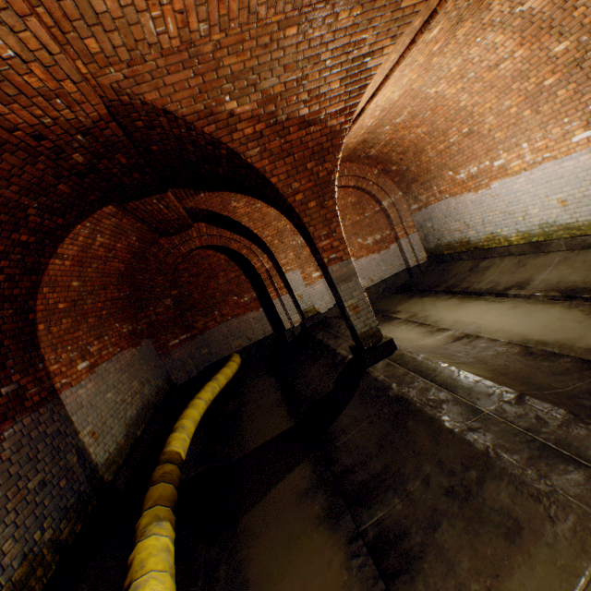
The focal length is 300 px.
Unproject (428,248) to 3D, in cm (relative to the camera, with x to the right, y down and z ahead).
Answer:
(467, -164, 1041)

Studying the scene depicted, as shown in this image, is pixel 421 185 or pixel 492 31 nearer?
pixel 492 31

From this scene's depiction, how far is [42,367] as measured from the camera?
14.1 feet

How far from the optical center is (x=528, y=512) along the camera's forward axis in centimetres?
209

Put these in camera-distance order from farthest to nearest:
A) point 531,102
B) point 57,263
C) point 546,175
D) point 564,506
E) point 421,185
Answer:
point 421,185 > point 546,175 > point 531,102 > point 57,263 > point 564,506

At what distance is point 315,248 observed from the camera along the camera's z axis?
5047mm

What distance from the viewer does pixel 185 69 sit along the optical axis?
9.52 feet

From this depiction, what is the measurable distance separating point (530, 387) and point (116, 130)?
211 inches

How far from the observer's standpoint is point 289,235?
9.55 meters

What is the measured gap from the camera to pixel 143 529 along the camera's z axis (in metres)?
3.17

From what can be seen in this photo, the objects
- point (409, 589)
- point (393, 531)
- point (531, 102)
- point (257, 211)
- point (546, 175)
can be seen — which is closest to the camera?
point (409, 589)

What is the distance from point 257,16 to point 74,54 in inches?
62.9

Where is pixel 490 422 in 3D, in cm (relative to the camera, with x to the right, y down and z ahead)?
(188, 123, 285)

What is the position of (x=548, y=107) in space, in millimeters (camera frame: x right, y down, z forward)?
(4574, -3391, 5332)

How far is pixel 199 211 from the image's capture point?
7.64m

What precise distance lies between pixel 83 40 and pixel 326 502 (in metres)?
4.89

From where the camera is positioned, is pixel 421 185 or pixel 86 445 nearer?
pixel 86 445

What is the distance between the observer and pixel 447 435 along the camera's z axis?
2.98 m

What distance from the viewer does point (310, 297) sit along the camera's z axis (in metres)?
9.83

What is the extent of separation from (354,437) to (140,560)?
2621 millimetres

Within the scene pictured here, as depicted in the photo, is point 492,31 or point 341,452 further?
point 492,31

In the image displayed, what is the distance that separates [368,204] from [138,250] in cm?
758

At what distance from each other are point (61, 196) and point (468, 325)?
23.6ft
